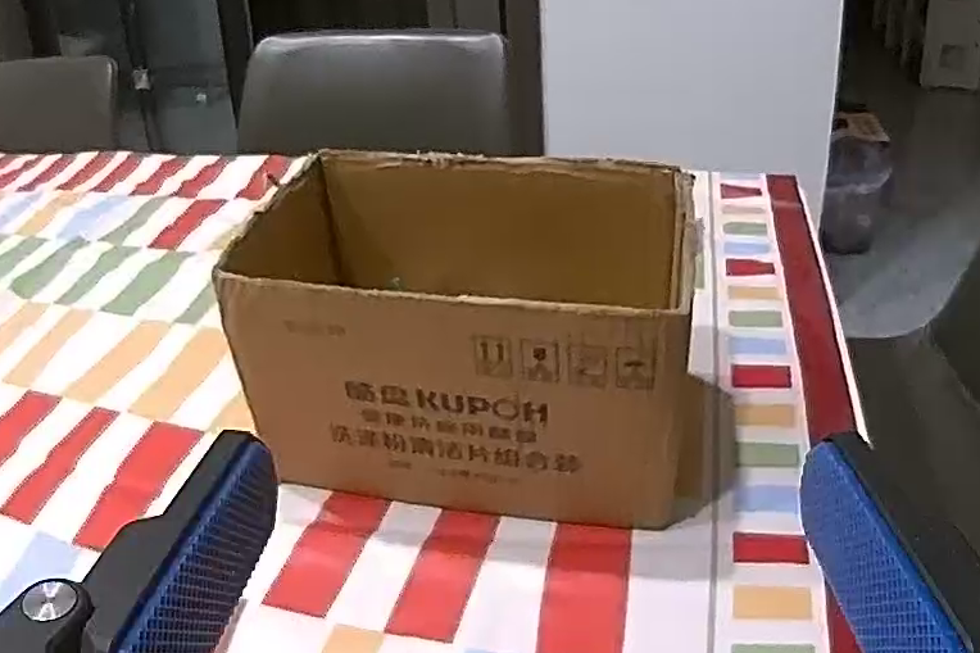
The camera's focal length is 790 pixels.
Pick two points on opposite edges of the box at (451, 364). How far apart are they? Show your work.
Actual size ≈ 20.0 cm
Opposite edges: (446, 504), (460, 158)
Size in pixels = √((460 - 446)² + (504 - 158)²) = 346 px
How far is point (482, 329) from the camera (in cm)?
34.2
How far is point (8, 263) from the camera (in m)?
0.670
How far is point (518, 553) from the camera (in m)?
0.385
